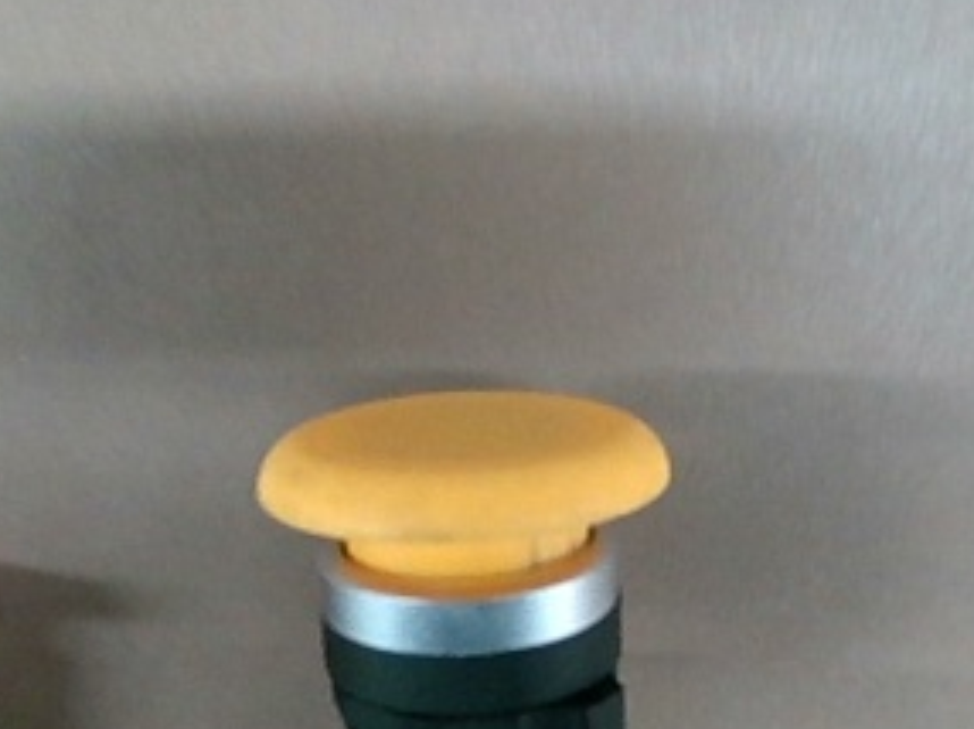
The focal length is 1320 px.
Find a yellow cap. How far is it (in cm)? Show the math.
Pixel: (464, 468)
Edges: (260, 468), (665, 487)
Span in pixels = √((665 - 260)² + (487 - 468)²) = 405 px
Real span ≈ 4.2 cm
Depth = focal length × real span / span in pixels = 1320 × 4.2 / 405 = 13.7 cm
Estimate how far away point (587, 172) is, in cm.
16.5
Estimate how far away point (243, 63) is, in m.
0.163
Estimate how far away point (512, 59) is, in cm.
16.2
